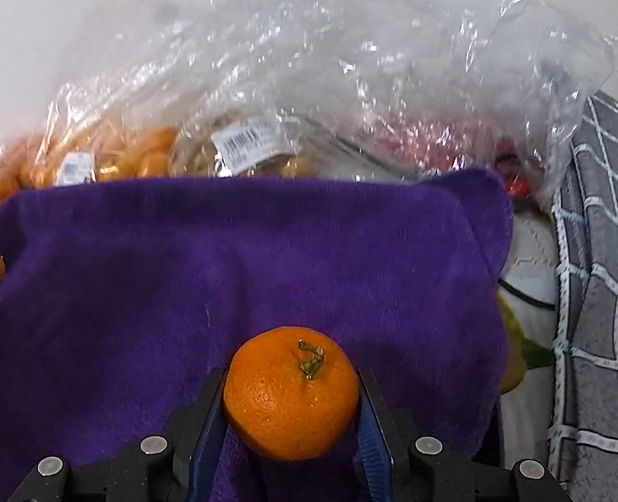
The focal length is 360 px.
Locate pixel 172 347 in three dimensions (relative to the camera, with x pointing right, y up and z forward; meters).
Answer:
(-0.064, -0.044, 0.152)

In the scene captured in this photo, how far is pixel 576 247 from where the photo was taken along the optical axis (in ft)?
0.494

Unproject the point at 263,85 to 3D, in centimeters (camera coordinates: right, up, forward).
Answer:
(-3.1, 12.0, 23.5)

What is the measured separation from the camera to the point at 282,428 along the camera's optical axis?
0.087 meters

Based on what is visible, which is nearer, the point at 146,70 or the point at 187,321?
the point at 187,321

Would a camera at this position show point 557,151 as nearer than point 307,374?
No

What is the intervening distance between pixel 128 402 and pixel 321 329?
0.311 ft

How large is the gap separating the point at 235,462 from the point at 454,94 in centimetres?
22.4

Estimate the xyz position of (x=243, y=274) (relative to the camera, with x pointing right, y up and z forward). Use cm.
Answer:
(-3.4, -1.2, 18.2)

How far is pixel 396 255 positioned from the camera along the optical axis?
0.177 meters

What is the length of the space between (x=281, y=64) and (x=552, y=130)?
0.187 meters

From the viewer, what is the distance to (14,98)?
0.956 feet

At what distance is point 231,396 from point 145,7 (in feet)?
1.030

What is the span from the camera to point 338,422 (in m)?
0.091

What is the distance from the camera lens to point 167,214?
20.6 centimetres

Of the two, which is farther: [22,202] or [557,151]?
[22,202]

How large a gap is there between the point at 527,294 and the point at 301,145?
0.162 metres

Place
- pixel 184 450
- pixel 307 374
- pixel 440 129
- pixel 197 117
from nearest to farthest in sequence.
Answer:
1. pixel 184 450
2. pixel 307 374
3. pixel 440 129
4. pixel 197 117

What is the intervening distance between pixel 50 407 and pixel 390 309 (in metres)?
0.175

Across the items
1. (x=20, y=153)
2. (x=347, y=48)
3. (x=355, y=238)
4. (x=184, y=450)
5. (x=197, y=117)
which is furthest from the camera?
(x=20, y=153)

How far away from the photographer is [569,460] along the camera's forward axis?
8.9 centimetres

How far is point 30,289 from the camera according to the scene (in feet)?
0.599

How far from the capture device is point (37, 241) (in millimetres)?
213
